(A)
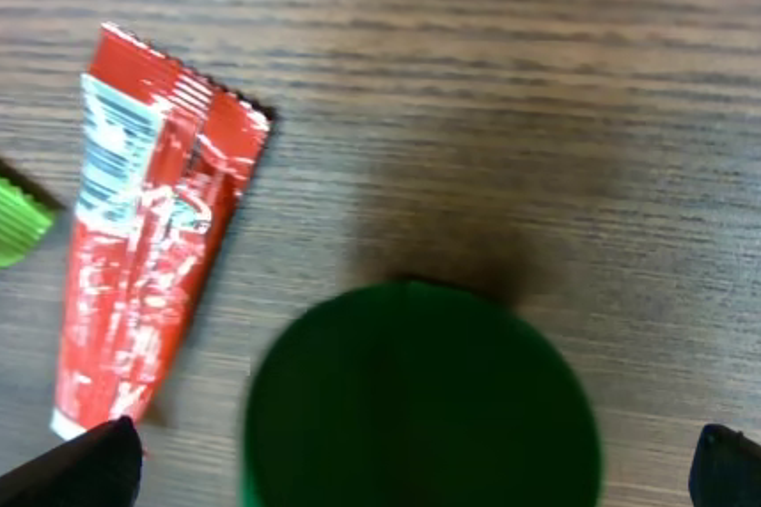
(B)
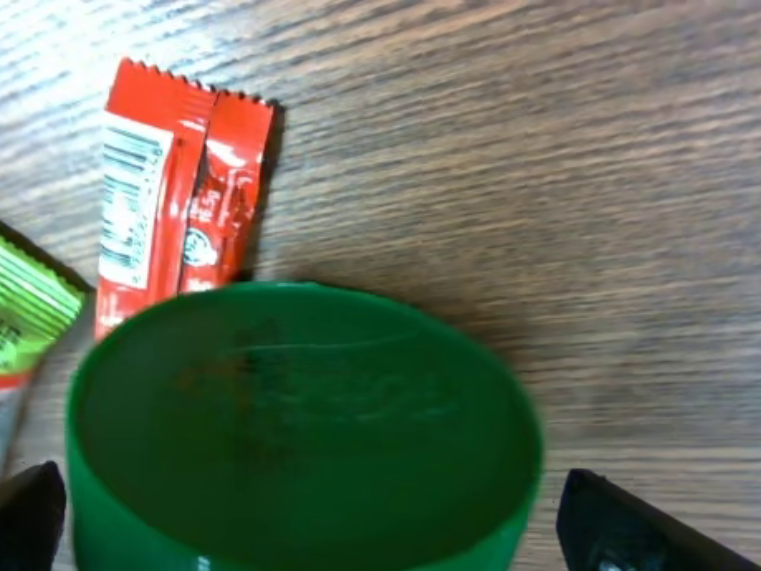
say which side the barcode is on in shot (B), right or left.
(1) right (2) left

(2) left

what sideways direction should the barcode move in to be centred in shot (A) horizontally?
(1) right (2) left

(1) right

